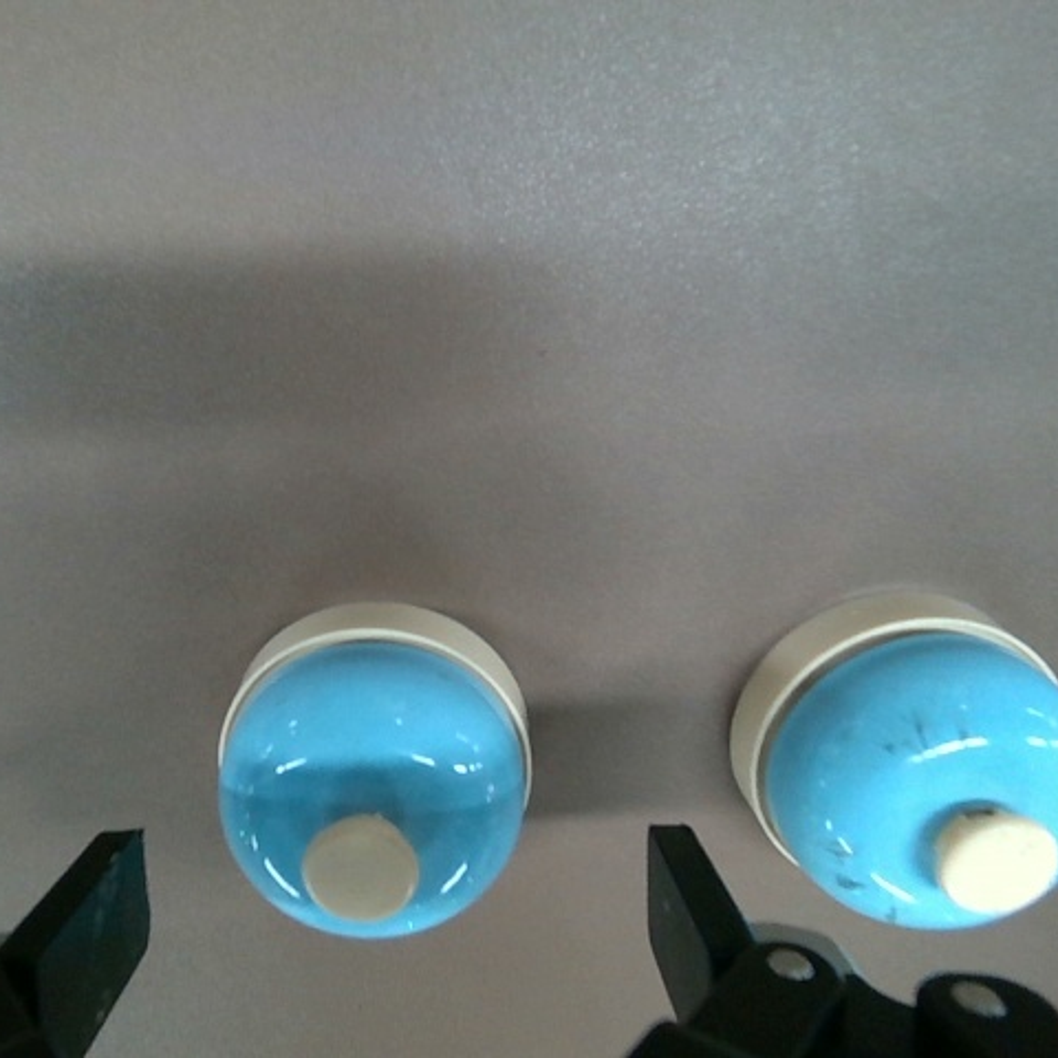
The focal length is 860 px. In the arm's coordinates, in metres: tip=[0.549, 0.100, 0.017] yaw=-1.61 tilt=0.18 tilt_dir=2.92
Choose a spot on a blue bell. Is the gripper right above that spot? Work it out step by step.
Blue bell: pixel (375, 799)
Going straight down, the gripper lands at: (396, 842)
Error right in the image ≈ -0.002 m
Error up in the image ≈ 0.021 m
Image right, in the arm's axes = (cos(yaw), sin(yaw)) = (cos(-1.61), sin(-1.61)) = (-0.039, -0.999)
Image up, in the arm's axes = (-sin(yaw), cos(yaw)) = (0.999, -0.039)
Move = error right · image right + error up · image up = -0.002 · (-0.039, -0.999) + 0.021 · (0.999, -0.039) = (0.021, 0.001) m
Goal = tip + move = (0.549, 0.100) + (0.021, 0.001) = (0.570, 0.101) m
Distance to move = √(0.021² + 0.001²) = 0.021 m
Lined up (within 0.02 m)? 0.021 ≥ 0.02, so no
